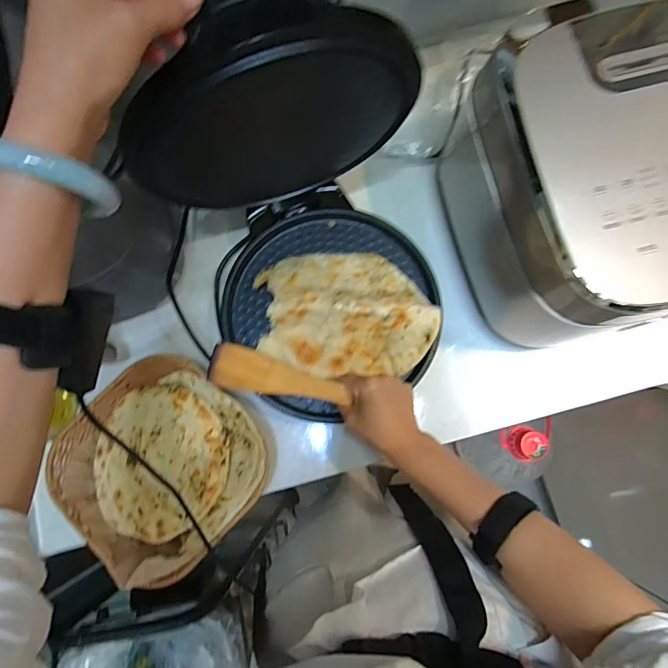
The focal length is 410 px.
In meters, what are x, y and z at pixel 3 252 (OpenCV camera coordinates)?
(-0.171, -0.042, 0.214)

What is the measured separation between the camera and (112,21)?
22.3 cm

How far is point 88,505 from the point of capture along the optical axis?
0.519m

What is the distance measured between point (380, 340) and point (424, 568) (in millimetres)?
258

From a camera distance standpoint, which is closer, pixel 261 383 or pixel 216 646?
pixel 261 383

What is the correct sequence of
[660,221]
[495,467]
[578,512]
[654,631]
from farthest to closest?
[578,512] > [495,467] > [660,221] > [654,631]

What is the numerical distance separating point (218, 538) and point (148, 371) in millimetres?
230

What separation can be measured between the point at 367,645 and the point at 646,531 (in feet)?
4.427

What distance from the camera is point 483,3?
2.073 feet

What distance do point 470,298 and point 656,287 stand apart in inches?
9.72

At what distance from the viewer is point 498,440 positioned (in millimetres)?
1018

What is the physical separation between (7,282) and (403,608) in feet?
1.211

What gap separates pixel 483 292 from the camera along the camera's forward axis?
58.5 cm

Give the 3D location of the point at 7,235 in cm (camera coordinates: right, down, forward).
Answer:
(-16.8, -5.1, 21.3)

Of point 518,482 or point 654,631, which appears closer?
point 654,631

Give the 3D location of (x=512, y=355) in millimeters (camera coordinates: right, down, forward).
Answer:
(372, 45, 861)

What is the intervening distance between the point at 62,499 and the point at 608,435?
1420 millimetres

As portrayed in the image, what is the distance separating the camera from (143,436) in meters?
0.534

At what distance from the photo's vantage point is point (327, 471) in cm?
57.9

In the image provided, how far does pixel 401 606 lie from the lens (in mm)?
351

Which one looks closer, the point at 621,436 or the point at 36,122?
the point at 36,122

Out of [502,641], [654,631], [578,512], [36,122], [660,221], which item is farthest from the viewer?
[578,512]

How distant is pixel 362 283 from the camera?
54.7 centimetres
